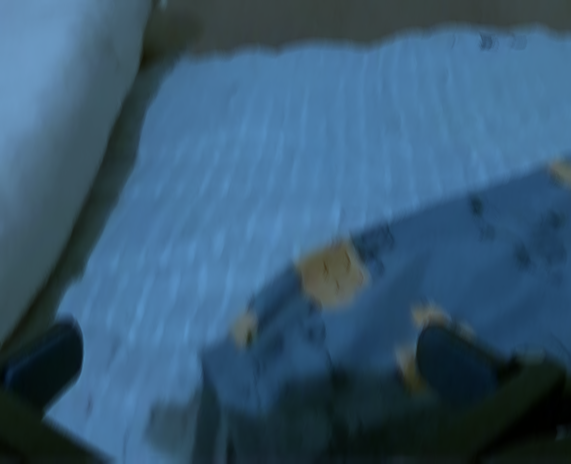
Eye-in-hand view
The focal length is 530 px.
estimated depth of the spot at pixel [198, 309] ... 12.0 inches
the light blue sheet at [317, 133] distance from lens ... 17.3 inches
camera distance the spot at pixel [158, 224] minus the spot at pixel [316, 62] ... -6.9 inches
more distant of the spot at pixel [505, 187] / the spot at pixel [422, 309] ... The spot at pixel [505, 187]
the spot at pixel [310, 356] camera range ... 9.5 inches
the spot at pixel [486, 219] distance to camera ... 12.4 inches
